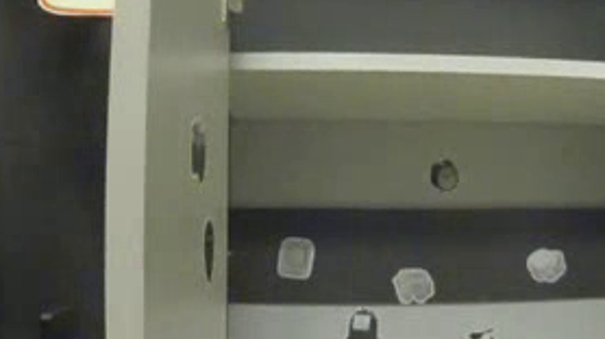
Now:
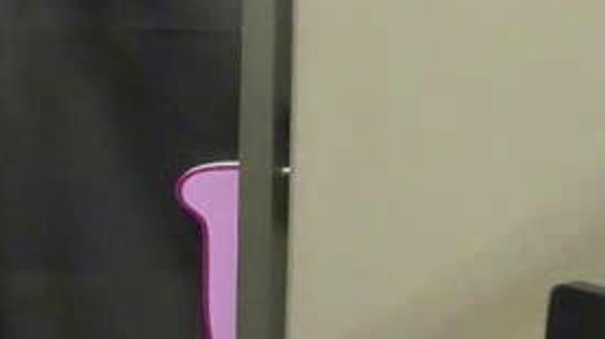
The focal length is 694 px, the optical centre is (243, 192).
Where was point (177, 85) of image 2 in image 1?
hidden
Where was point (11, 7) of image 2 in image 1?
[11, 121]
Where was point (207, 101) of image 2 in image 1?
hidden
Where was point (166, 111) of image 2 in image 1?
hidden
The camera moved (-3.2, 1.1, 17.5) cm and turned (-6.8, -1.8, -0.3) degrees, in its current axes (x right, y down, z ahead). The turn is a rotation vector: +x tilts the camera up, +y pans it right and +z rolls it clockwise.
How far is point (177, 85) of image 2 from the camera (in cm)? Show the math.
Same point in image 1: hidden, so can't triangulate
Estimated depth: about 65.5 cm
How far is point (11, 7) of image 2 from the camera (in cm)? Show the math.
Same point in image 1: (11, 121)
Lens distortion: too large to triangulate
Estimated depth: about 64.5 cm
